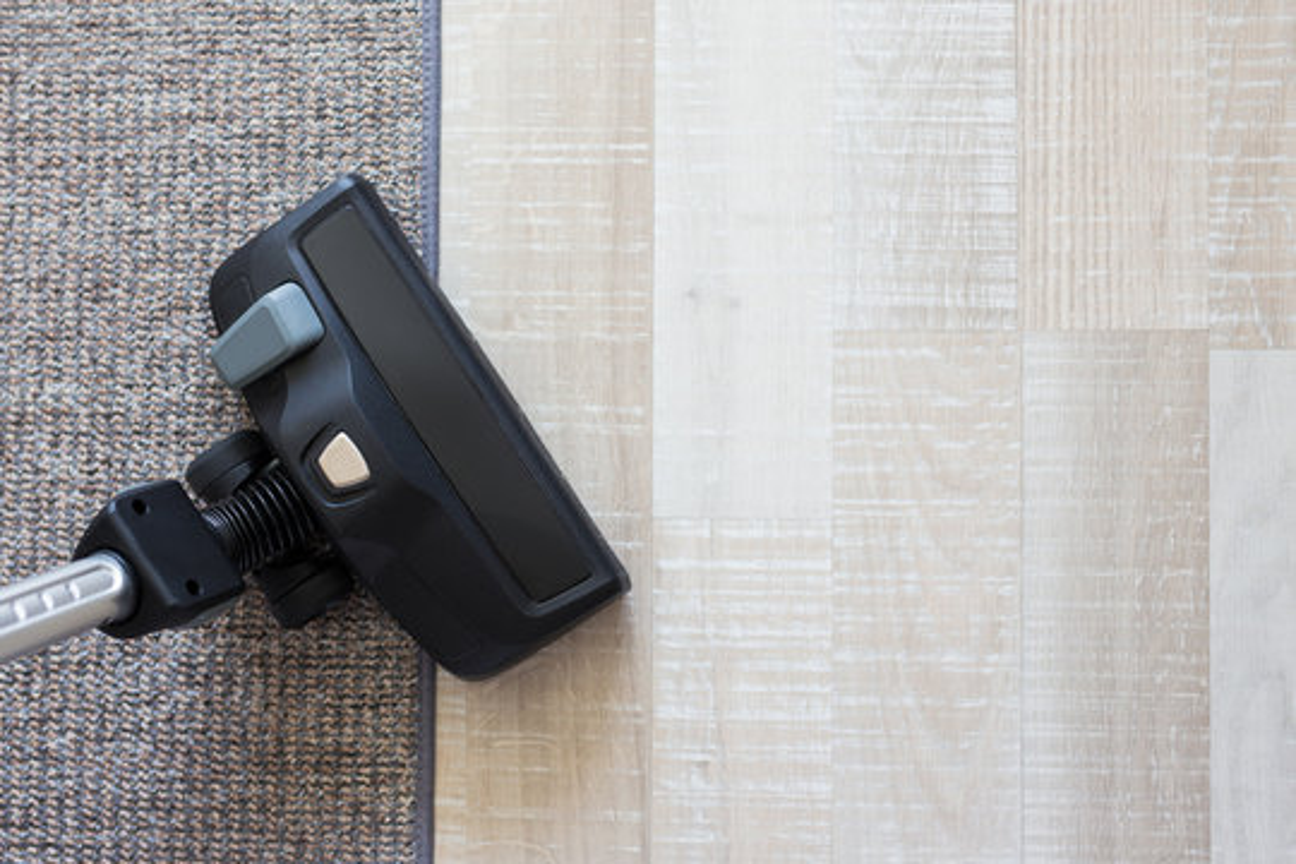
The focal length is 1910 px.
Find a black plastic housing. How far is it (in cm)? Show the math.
Position in the image: (418, 498)
Endpoints: (284, 219), (538, 646)
Size in pixels = sqrt((538 - 284)**2 + (646 - 219)**2) = 497 px
True size ~ 27.0 cm
Distance = focal length * true size / size in pixels = 1910 * 27.0 / 497 = 103.8 cm
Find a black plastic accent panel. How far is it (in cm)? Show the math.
Position in the image: (442, 404)
Endpoints: (322, 222), (562, 591)
Size in pixels = sqrt((562 - 322)**2 + (591 - 222)**2) = 440 px
True size ~ 23.9 cm
Distance = focal length * true size / size in pixels = 1910 * 23.9 / 440 = 103.7 cm
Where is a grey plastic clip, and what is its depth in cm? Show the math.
Position in the image: (267, 337)
Endpoints: (219, 373), (308, 303)
Size in pixels = sqrt((308 - 219)**2 + (373 - 303)**2) = 113 px
True size ~ 6.1 cm
Distance = focal length * true size / size in pixels = 1910 * 6.1 / 113 = 103.1 cm
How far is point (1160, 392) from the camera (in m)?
1.085
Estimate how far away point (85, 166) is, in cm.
111.6
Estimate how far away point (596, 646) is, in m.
1.086
